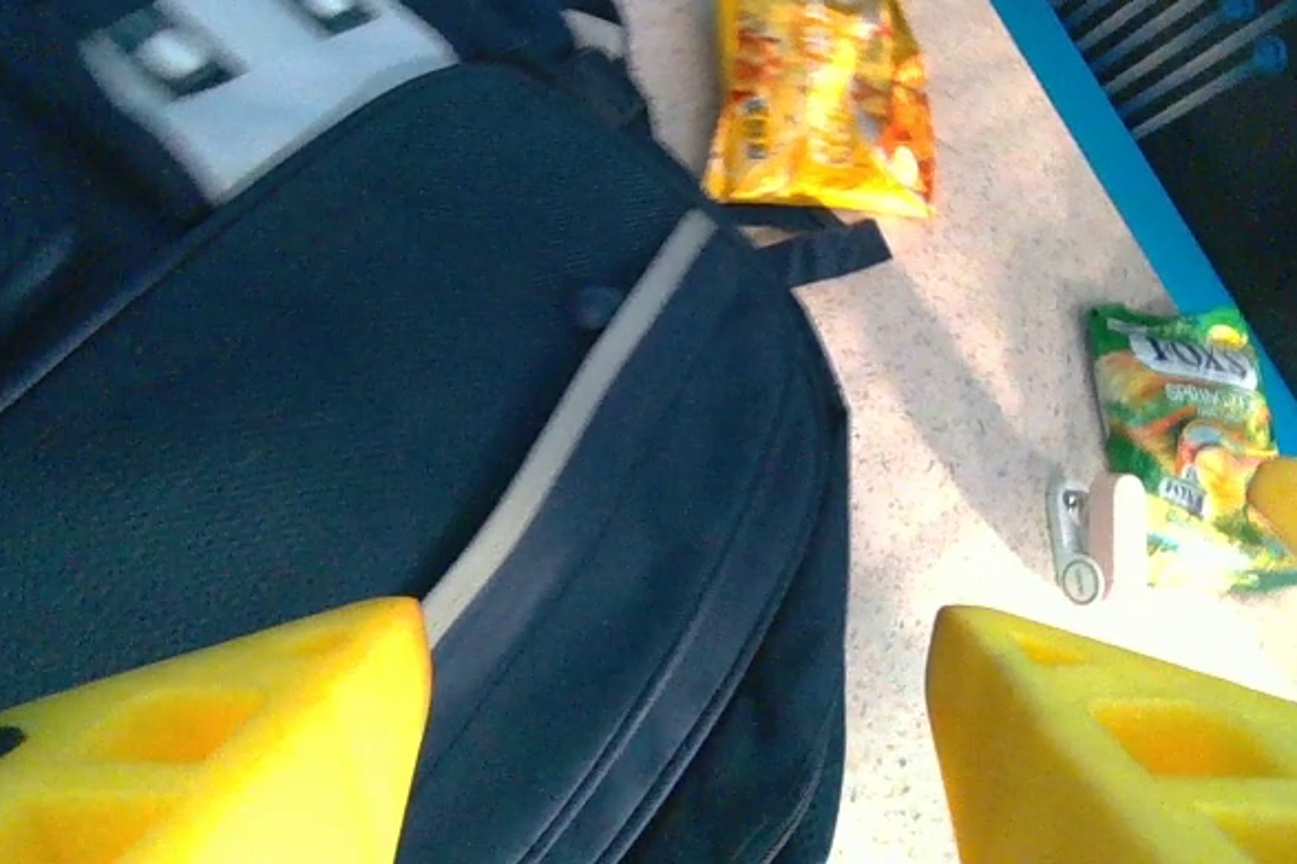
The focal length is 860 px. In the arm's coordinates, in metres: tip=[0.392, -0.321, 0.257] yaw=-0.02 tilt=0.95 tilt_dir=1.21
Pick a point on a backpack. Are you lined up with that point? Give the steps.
Backpack: pixel (401, 469)
Spot straight below the gripper: (447, 675)
Error right in the image: about -0.016 m
Error up in the image: about 0.048 m
Image right, in the arm's axes = (cos(yaw), sin(yaw)) = (cos(-0.02), sin(-0.02)) = (1.000, -0.020)
Image up, in the arm's axes = (-sin(yaw), cos(yaw)) = (0.020, 1.000)
Move = error right * image right + error up * image up = -0.016 * (1.000, -0.020) + 0.048 * (0.020, 1.000) = (-0.015, 0.048) m
Target = tip + move = (0.392, -0.321) + (-0.015, 0.048) = (0.377, -0.273) m
Distance to move = sqrt((-0.015)^2 + 0.048^2) = 0.050 m
Lined up (within 0.02 m)? 0.050 >= 0.02, so no
